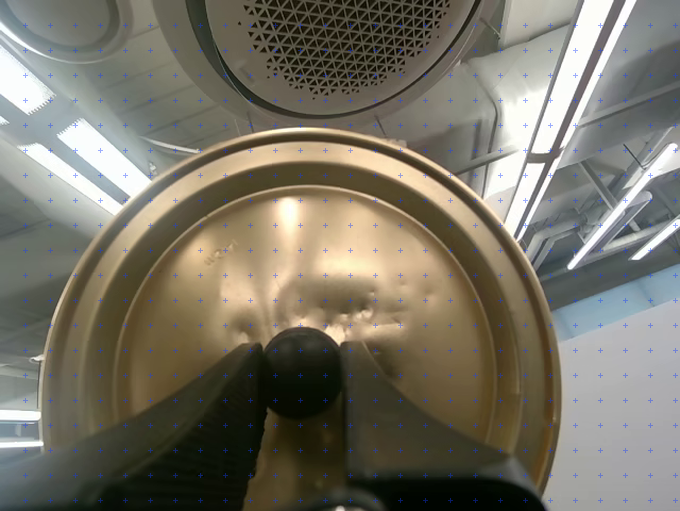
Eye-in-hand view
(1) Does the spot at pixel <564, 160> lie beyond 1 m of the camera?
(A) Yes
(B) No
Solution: A
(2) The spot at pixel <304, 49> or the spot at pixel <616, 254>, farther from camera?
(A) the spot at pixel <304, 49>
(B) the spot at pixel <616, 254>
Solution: B
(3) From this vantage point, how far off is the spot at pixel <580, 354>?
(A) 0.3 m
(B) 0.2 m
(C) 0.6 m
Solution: C
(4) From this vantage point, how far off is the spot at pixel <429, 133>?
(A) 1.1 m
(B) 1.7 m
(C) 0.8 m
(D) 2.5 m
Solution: B
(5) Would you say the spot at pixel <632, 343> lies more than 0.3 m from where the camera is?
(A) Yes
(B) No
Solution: A
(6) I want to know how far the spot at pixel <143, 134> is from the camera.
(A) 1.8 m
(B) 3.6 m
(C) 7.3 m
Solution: A
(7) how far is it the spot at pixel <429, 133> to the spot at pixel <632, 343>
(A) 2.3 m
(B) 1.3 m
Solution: B
